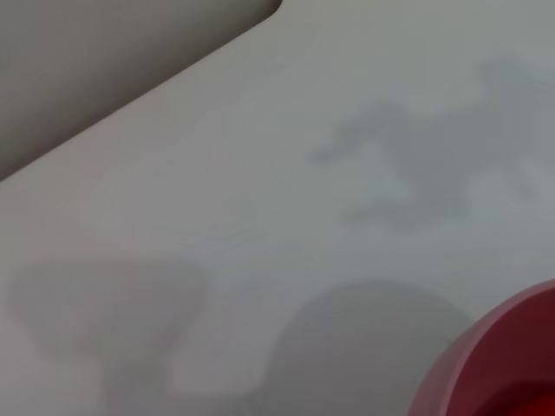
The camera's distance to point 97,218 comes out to 13 inches.
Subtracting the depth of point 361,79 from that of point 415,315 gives -3 inches.
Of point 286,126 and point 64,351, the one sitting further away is point 286,126.
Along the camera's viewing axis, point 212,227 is 13 inches out.
